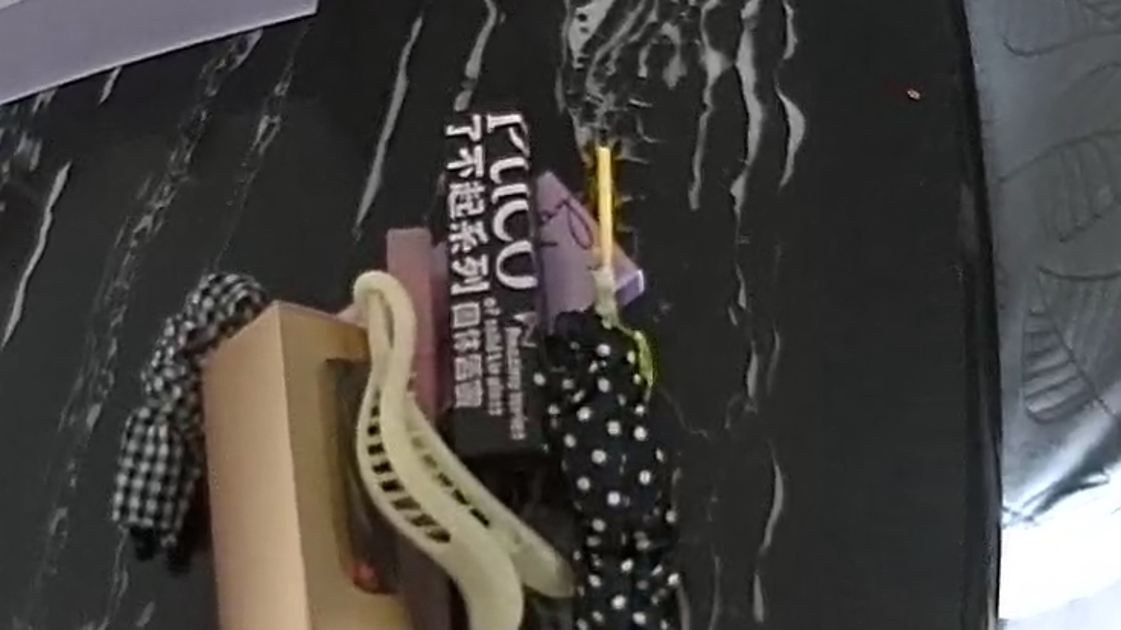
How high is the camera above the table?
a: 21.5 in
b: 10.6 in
b

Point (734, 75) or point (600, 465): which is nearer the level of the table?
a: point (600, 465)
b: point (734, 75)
b

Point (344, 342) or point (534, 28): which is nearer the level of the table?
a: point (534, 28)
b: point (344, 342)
a

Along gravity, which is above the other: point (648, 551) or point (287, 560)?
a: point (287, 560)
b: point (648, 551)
a

